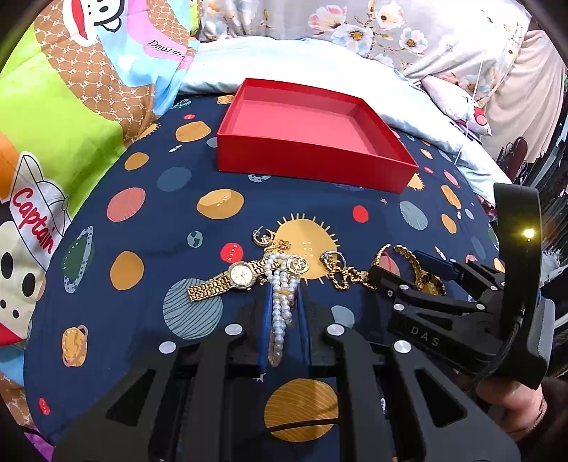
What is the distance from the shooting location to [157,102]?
0.301 m

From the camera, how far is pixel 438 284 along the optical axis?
194 mm

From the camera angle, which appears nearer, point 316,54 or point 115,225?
point 115,225

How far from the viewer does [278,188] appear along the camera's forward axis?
0.232m

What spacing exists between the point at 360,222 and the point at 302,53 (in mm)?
891

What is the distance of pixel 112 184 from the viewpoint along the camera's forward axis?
0.657 feet

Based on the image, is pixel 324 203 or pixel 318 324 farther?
pixel 324 203

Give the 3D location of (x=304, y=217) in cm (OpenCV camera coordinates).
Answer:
(2.0, -1.3, 21.5)

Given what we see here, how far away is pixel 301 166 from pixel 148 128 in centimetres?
26.6

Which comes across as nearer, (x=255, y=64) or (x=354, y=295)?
(x=354, y=295)

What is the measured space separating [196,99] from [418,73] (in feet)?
3.968

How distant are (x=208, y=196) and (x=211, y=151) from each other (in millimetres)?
83

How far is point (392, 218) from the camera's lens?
0.776ft

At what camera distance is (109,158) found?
0.217m

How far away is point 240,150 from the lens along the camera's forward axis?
8.34 inches

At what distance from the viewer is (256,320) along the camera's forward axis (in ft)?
0.269

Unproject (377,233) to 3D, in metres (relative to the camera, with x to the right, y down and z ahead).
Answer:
(0.100, 0.003, 0.219)
